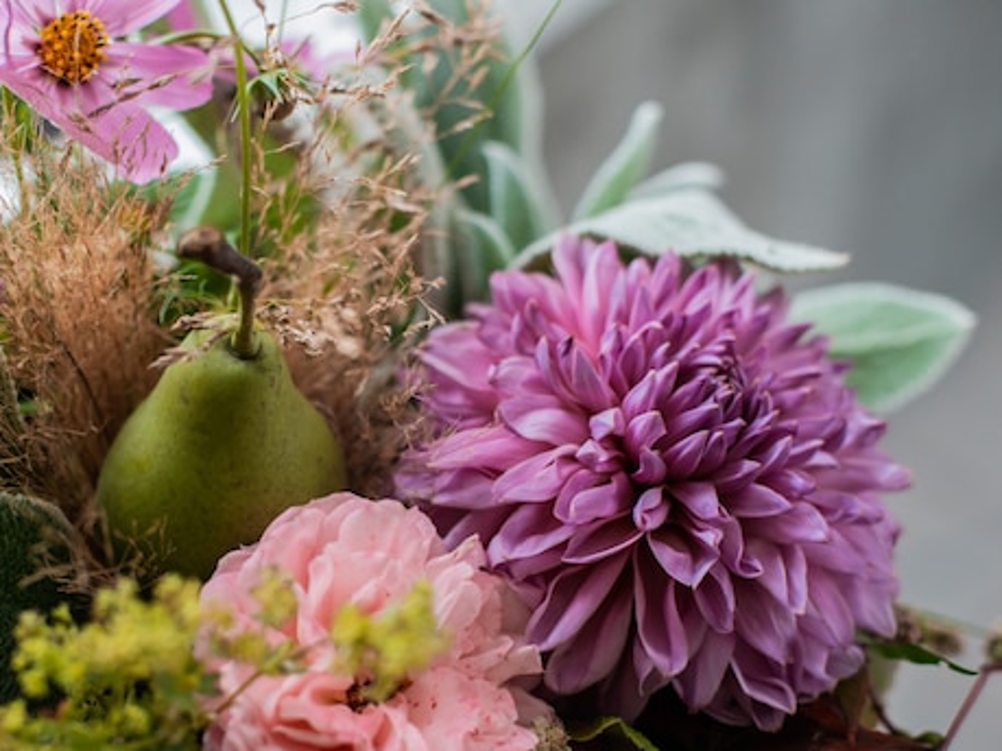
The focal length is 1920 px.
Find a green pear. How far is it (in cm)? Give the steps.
Location: (215, 459)
Endpoints: (114, 546), (297, 389)
Apparent size = √((297 - 114)² + (546 - 389)²) = 241 px
True size ≈ 5.3 cm
Distance from the camera = focal length · true size / apparent size = 1920 · 5.3 / 241 = 42.2 cm
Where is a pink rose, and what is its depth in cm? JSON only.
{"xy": [411, 730], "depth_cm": 38.0}
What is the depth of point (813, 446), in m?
0.436
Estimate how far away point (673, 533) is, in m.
0.436
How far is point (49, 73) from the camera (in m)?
0.434
